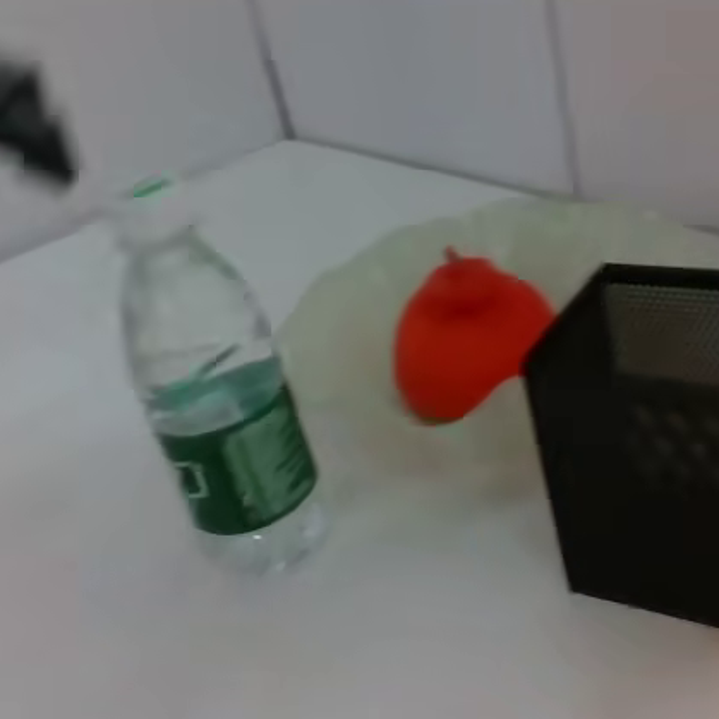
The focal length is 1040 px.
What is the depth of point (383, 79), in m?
0.861
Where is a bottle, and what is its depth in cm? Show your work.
Pixel: (196, 332)
Opposite edges: (145, 185), (273, 570)
Size in the image = √((273 - 145)² + (570 - 185)²) = 406 px
Physical size ≈ 17.7 cm
Distance from the camera = focal length × physical size / size in the image = 1040 × 17.7 / 406 = 45.3 cm
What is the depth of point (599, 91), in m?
0.671
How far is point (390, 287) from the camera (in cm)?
59.4
